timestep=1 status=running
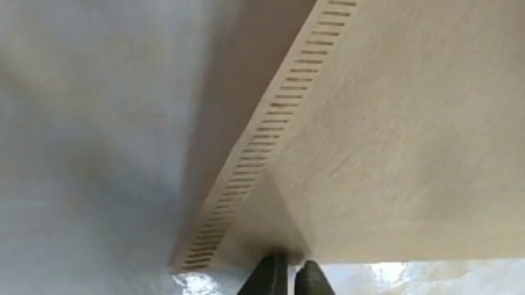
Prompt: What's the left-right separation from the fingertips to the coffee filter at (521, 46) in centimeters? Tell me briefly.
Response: 4.6 cm right, more or less.

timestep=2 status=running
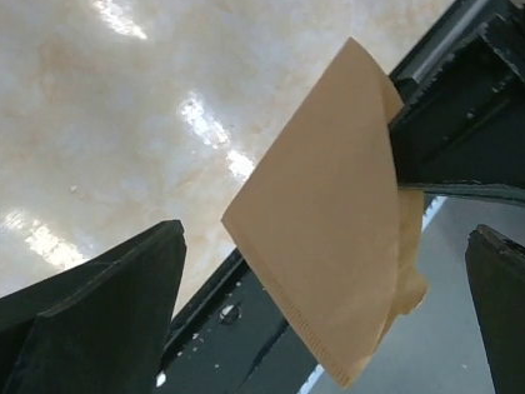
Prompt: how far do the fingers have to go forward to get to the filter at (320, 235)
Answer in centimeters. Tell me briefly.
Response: 3.1 cm.

